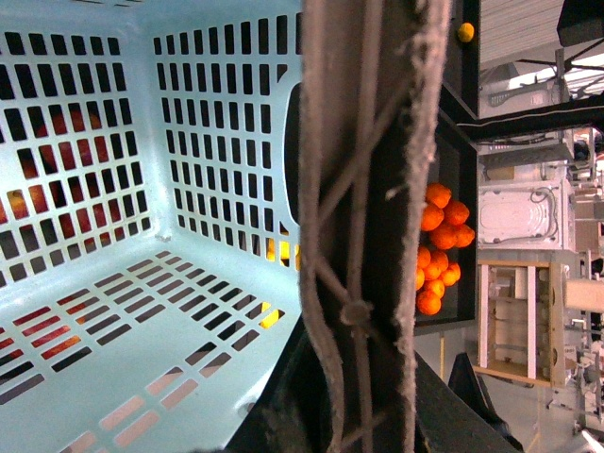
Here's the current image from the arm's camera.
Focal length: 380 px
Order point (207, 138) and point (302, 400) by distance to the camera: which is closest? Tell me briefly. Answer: Closer: point (302, 400)
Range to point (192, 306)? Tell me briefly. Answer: Estimated at 24.8 centimetres.
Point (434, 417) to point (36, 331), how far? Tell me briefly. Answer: Looks like 17.2 centimetres.
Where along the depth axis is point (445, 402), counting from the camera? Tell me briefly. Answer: Looks like 6.2 centimetres.
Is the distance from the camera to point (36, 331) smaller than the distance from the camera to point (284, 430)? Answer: No.
